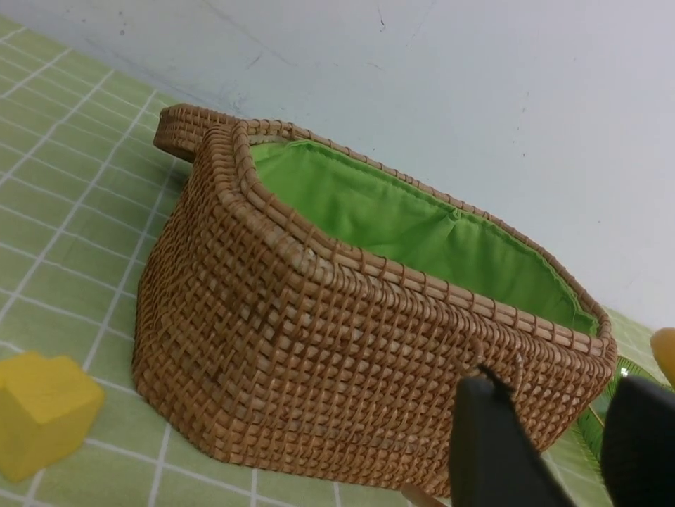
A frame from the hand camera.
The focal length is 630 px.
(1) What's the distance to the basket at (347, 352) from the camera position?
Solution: ~29.1 centimeters
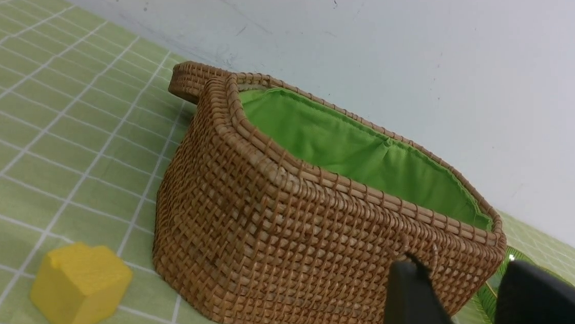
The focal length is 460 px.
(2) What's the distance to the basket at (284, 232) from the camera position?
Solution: ~28.1 centimeters
